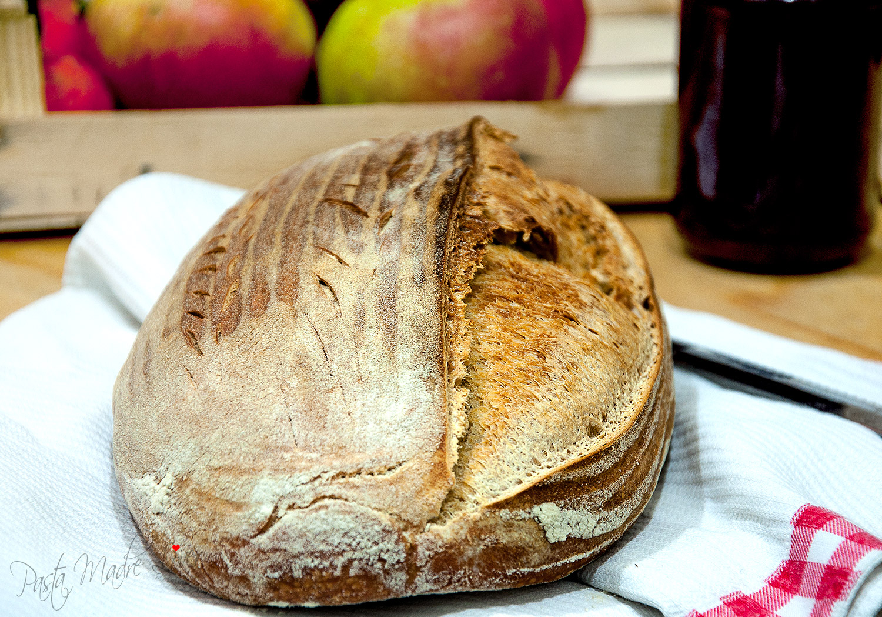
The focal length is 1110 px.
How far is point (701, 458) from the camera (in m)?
0.474
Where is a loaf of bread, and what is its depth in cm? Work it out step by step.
Position in the image: (395, 383)
Endpoints: (117, 467), (655, 303)
Size in the image = √((655 - 117)² + (467 - 303)²) = 562 px
Physical size ≈ 21.0 cm
Distance from the camera = focal length × physical size / size in the image = 1110 × 21.0 / 562 = 41.5 cm
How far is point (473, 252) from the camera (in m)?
0.456
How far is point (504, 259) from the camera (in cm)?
47.3
